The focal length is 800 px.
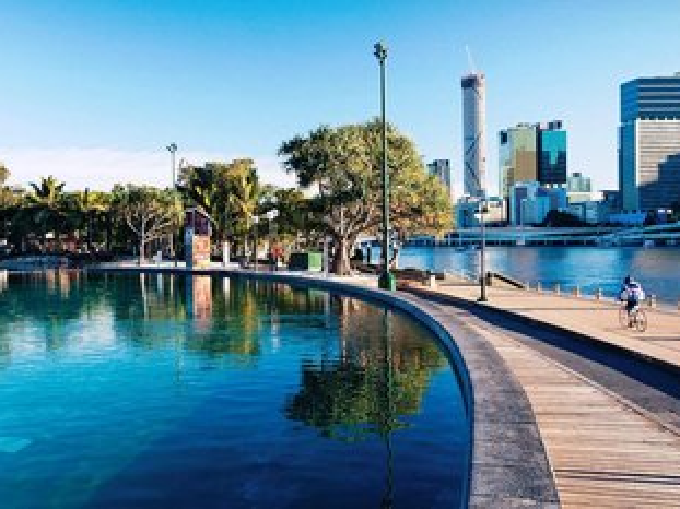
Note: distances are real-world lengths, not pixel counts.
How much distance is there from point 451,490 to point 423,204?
4552cm

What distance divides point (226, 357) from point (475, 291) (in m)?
19.6

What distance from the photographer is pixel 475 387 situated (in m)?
13.0

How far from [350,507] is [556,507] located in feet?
7.68

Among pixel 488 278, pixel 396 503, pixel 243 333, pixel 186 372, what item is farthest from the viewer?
pixel 488 278

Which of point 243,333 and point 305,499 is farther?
point 243,333

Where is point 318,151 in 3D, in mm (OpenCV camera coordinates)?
(-1550, -6774, 52791)

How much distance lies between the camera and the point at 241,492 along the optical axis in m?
9.17

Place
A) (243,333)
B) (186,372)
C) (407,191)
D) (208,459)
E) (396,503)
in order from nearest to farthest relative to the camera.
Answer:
(396,503) → (208,459) → (186,372) → (243,333) → (407,191)

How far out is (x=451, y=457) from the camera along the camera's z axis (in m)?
10.7

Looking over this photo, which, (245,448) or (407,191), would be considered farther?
(407,191)

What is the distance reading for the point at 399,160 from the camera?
173 feet

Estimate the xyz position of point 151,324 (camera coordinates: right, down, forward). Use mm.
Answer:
(-6389, 2378, 26412)

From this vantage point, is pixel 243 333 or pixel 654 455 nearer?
pixel 654 455

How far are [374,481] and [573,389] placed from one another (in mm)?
4641

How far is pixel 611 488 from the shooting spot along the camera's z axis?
789 cm

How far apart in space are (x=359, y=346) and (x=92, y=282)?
1374 inches

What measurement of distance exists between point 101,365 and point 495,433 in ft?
35.4

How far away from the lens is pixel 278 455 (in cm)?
1071

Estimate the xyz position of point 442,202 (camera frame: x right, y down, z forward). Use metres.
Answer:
(6.71, -3.54, 55.27)

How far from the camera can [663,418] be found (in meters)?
11.1

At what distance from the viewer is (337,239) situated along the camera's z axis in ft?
190

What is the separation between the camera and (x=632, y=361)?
53.0ft
